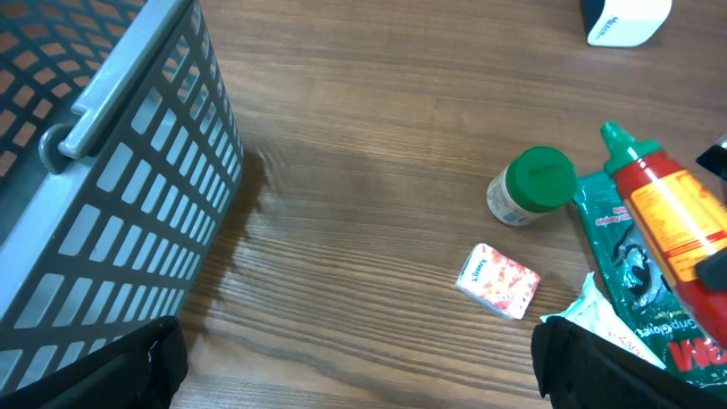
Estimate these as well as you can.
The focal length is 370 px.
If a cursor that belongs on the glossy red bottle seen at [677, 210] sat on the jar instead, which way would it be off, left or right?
left

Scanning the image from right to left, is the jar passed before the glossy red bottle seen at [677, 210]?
no

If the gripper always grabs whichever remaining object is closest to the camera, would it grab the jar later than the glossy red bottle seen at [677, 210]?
yes

